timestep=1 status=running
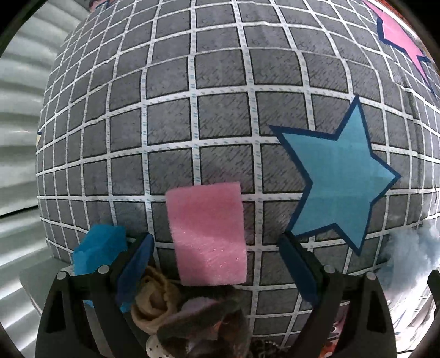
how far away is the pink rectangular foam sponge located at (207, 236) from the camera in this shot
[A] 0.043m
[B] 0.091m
B
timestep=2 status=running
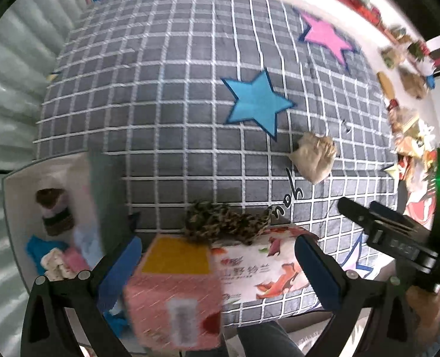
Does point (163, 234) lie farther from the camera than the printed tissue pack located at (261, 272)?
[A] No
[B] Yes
B
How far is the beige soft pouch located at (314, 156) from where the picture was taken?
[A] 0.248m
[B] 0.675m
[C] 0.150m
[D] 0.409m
A
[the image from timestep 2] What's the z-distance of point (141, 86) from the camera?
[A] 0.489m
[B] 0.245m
B
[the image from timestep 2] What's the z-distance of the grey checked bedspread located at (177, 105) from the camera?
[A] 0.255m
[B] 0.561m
A
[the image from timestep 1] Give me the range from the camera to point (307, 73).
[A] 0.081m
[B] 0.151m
A
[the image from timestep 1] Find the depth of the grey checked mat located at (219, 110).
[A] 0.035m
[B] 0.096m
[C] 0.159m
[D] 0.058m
B
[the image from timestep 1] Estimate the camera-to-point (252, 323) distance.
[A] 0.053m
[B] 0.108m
B
